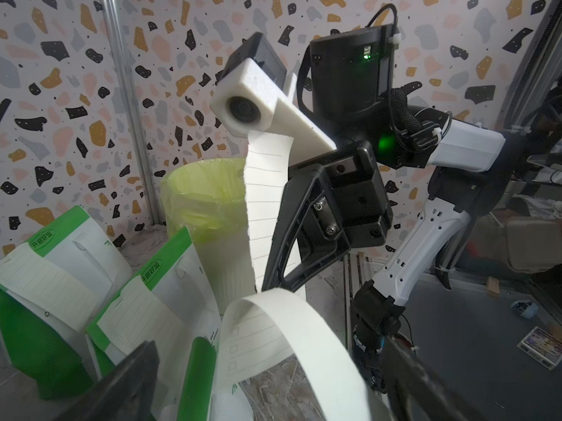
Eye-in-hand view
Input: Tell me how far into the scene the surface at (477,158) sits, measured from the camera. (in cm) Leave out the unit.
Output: 34.9
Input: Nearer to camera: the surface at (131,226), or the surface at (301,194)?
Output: surface at (301,194)
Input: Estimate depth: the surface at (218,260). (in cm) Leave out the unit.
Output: 47.3
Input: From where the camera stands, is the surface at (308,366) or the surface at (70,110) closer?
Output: surface at (308,366)
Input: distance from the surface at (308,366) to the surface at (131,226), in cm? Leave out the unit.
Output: 91.3
